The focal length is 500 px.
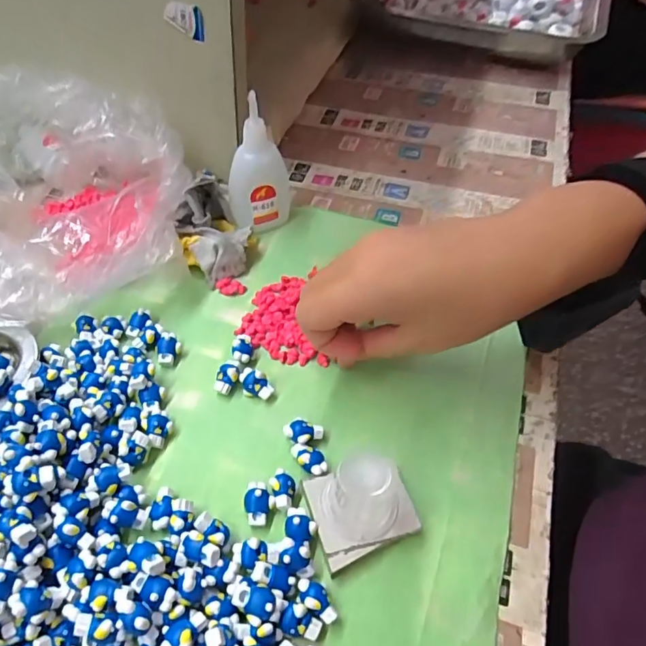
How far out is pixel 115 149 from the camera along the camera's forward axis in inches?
15.48

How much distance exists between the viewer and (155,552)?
0.208 meters

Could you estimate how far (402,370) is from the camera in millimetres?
309

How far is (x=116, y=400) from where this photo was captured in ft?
0.878

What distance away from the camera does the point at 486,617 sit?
0.224 metres

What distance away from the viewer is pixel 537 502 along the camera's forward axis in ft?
0.865

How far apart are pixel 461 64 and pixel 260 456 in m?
0.465

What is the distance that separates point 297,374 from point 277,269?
0.307 ft

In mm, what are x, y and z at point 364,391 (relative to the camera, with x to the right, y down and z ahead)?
(24, 43, 302)

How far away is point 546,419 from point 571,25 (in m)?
0.447

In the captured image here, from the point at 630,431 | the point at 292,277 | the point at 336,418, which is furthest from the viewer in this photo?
the point at 630,431

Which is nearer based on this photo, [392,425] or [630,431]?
[392,425]

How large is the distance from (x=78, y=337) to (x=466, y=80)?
440 millimetres

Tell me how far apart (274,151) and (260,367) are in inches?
6.05

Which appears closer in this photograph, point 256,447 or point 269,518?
point 269,518

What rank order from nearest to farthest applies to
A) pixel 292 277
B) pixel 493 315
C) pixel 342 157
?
pixel 493 315 → pixel 292 277 → pixel 342 157

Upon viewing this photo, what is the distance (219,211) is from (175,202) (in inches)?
1.62

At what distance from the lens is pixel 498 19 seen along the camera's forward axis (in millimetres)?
561

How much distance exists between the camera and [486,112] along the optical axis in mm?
504

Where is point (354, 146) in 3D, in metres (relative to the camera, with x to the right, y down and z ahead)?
(0.024, -0.154, 0.472)

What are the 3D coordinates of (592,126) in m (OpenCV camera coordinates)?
(0.401, -0.291, 0.865)

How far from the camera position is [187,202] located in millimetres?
364

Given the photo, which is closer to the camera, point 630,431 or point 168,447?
point 168,447
